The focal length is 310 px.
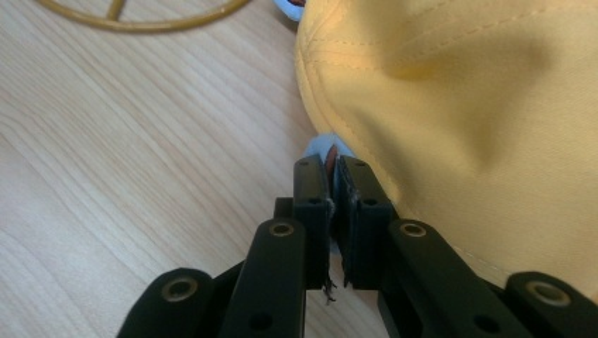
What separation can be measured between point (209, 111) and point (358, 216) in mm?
109

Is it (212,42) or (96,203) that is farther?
(212,42)

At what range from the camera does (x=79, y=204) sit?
0.13 meters

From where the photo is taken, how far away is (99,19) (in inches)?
6.43

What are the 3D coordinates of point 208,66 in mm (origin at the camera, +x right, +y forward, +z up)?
(-49, 167, 56)

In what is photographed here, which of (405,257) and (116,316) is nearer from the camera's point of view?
(405,257)

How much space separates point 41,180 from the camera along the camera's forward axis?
0.13m

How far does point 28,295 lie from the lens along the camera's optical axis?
117mm

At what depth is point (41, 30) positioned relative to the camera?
0.523 feet

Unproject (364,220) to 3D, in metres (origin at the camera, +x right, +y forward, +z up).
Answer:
(0.017, 0.077, -0.013)

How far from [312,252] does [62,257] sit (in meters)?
0.11

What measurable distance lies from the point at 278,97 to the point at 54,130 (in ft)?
0.35

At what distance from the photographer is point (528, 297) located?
55mm

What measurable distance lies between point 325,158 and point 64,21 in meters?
0.16

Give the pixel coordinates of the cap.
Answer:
(478, 106)

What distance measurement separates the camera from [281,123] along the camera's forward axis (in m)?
0.16

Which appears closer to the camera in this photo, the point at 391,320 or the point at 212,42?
the point at 391,320

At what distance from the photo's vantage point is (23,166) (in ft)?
0.44
